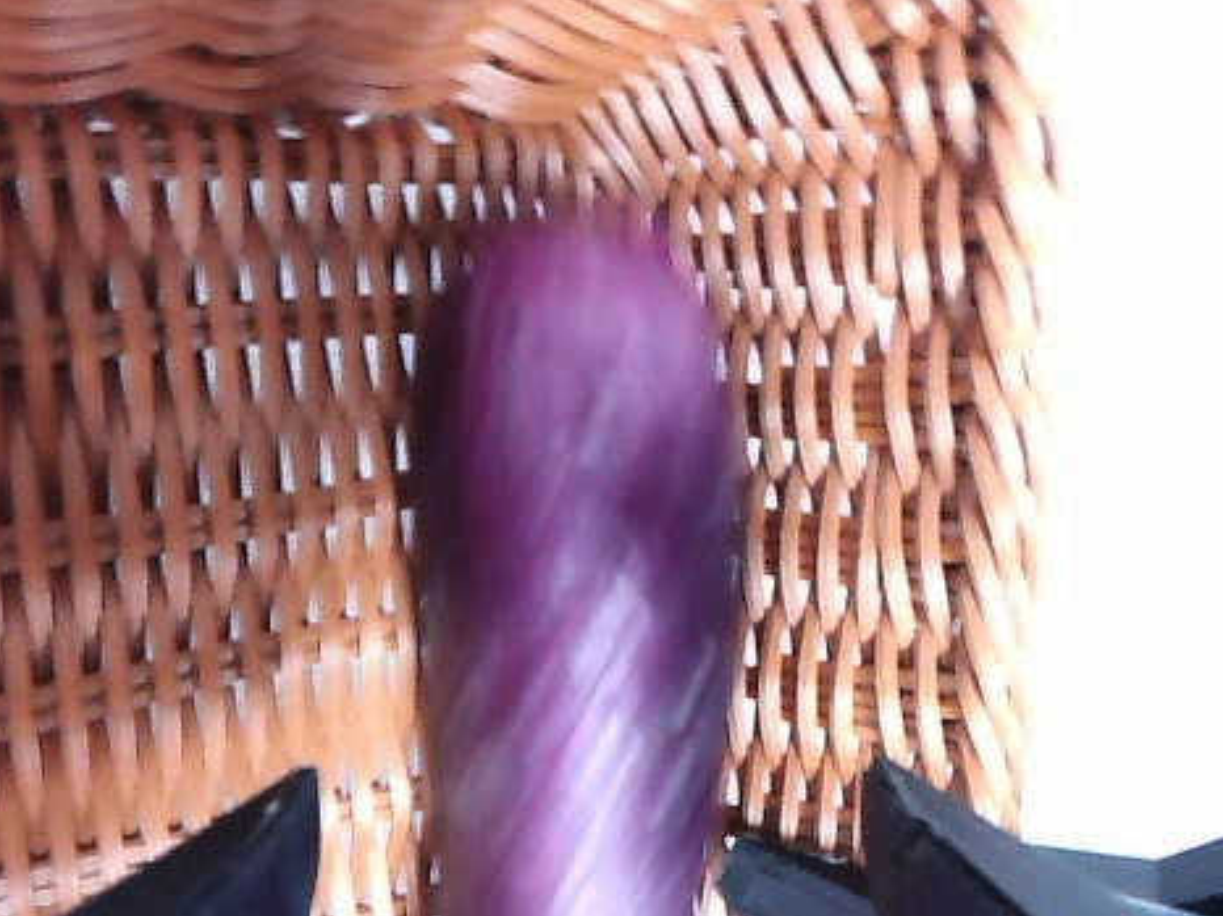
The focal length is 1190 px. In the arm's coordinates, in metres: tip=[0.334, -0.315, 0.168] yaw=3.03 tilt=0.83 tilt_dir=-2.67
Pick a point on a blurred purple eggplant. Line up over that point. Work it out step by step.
Blurred purple eggplant: at (576, 715)
Where the gripper would land: (594, 802)
Gap right in the image ~ 0.018 m
Gap up in the image ~ 0.008 m
Image right, in the arm's axes = (cos(yaw), sin(yaw)) = (cos(3.03), sin(3.03)) = (-0.994, 0.111)
Image up, in the arm's axes = (-sin(yaw), cos(yaw)) = (-0.111, -0.994)
Move = gap right * image right + gap up * image up = 0.018 * (-0.994, 0.111) + 0.008 * (-0.111, -0.994) = (-0.019, -0.006) m
New position = tip + move = (0.334, -0.315) + (-0.019, -0.006) = (0.315, -0.321) m
Distance to move = sqrt((-0.019)**2 + (-0.006)**2) = 0.01992 m
Lined up before the move (within 0.02 m)? 0.01992 < 0.02, so yes
